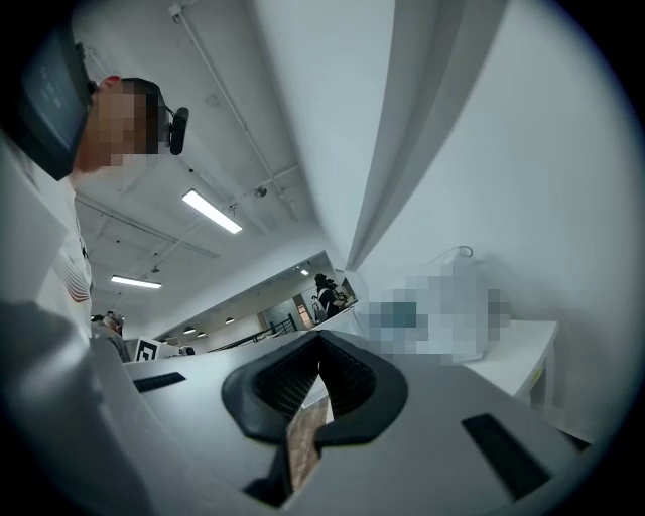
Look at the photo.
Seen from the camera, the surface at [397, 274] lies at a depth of 47.7 in.
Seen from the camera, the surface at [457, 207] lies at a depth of 16.9 in.
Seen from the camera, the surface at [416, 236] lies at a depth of 29.6 in.
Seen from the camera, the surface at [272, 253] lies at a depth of 138.9 in.
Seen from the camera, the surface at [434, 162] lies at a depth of 16.5 in.
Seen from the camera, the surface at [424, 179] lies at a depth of 20.0 in.
